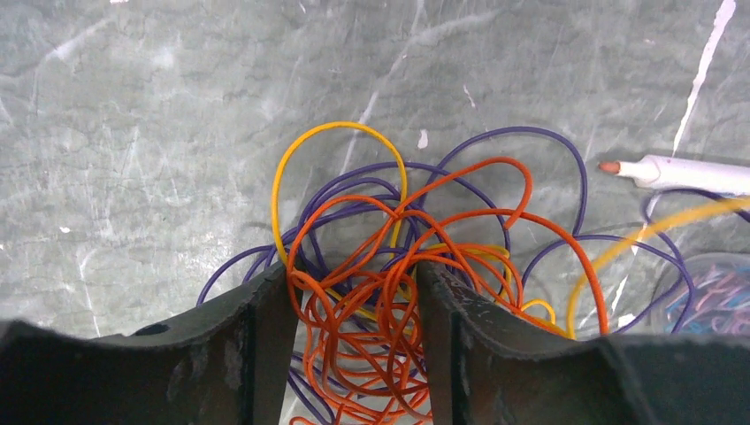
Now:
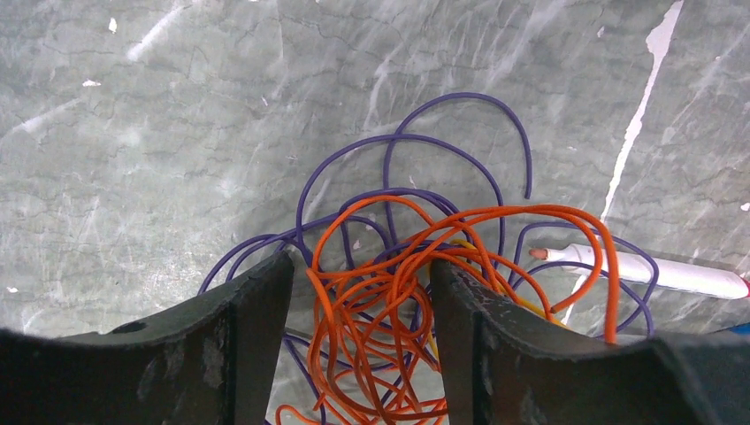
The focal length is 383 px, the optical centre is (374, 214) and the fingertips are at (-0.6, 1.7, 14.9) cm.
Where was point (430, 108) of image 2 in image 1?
[484, 4]
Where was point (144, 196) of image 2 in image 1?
[184, 123]
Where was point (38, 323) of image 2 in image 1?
[93, 263]
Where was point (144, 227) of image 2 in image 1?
[186, 157]
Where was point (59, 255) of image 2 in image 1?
[105, 192]
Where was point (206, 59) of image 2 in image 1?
out of view
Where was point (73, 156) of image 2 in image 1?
[109, 83]
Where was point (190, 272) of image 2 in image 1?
[237, 204]
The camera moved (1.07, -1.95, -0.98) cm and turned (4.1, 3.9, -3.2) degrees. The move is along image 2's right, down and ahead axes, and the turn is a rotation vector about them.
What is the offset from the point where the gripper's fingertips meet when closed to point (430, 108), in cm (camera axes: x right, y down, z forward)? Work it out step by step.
Same point in image 1: (484, 4)
Lens distortion: small
Corrected for the turn = (484, 4) rotated by (-4.1, -3.9, 3.2) degrees = (463, 47)
Disparity in y = 47 - 108 = -61 px
Pixels from centre = 47 - 214 = -167 px
Depth = (focal length * move down - pixels from centre * move ahead) / disparity = (383 * (-1.95) - (-167) * (-0.98)) / (-61) = (-746.85 - 163.66) / (-61) = -910.51 / (-61) = 14.9 cm
Right of the camera = (x - centre x) * depth / focal length = (430 - 374) * 14.9 / 383 = 2.2 cm
Down from the camera = (y - centre y) * depth / focal length = (108 - 214) * 14.9 / 383 = -4.1 cm
From the fingertips = (right, down, depth) - fingertips = (2.2, -4.1, 14.9) - (-0.6, 1.7, 14.9) = (2.8, -5.8, 0.0) cm
Would closing now pinch that exact spot? no
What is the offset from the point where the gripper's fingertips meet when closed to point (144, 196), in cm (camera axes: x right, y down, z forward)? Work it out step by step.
Same point in image 1: (184, 123)
Lens distortion: small
Corrected for the turn = (184, 123) rotated by (-4.1, -3.9, 3.2) degrees = (158, 137)
Disparity in y = 137 - 196 = -59 px
Pixels from centre = 137 - 214 = -77 px
Depth = (focal length * move down - pixels from centre * move ahead) / disparity = (383 * (-1.95) - (-77) * (-0.98)) / (-59) = (-746.85 - 75.46) / (-59) = -822.31 / (-59) = 13.9 cm
Right of the camera = (x - centre x) * depth / focal length = (144 - 374) * 13.9 / 383 = -8.3 cm
Down from the camera = (y - centre y) * depth / focal length = (196 - 214) * 13.9 / 383 = -0.7 cm
From the fingertips = (right, down, depth) - fingertips = (-8.3, -0.7, 13.9) - (-0.6, 1.7, 14.9) = (-7.7, -2.4, -1.0) cm
Would closing now pinch that exact spot? no
